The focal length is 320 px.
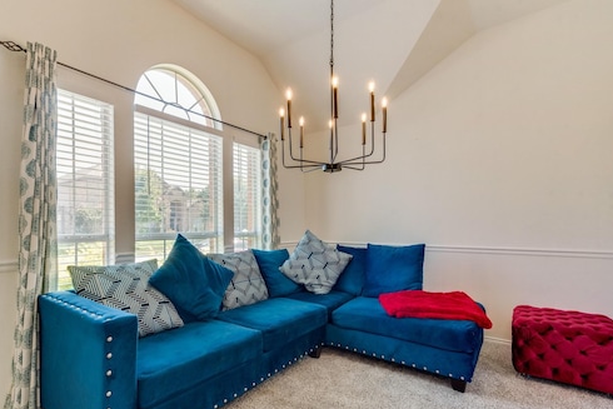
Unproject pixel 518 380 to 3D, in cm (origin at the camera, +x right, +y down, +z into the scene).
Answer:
(156, 131, 234)

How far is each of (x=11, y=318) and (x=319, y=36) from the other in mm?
3577

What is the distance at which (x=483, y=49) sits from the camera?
3.35 m

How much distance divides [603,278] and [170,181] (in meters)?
3.88

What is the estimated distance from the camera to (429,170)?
11.8 feet

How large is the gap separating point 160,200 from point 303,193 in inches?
85.3

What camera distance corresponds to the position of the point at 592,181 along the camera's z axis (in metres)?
2.87

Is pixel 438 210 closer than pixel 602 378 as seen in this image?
No

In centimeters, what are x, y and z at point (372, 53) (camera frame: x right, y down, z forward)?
(67, -157, 348)

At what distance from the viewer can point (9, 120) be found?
1893 mm

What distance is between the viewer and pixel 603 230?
282cm

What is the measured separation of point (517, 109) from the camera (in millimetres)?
3188

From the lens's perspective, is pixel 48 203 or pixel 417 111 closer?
pixel 48 203

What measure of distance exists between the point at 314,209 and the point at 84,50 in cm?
303

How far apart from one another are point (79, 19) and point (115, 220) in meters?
1.46

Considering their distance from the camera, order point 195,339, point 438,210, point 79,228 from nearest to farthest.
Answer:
point 195,339 < point 79,228 < point 438,210

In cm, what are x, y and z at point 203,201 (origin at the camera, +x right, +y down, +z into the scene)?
(-107, -2, 322)

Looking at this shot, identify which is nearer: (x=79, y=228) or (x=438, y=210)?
(x=79, y=228)

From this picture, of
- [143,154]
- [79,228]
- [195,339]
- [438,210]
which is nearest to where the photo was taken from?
[195,339]

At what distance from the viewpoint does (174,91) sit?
307cm

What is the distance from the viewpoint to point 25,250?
1.77 meters

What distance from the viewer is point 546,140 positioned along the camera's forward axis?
3.06m

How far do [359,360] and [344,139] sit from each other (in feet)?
8.96
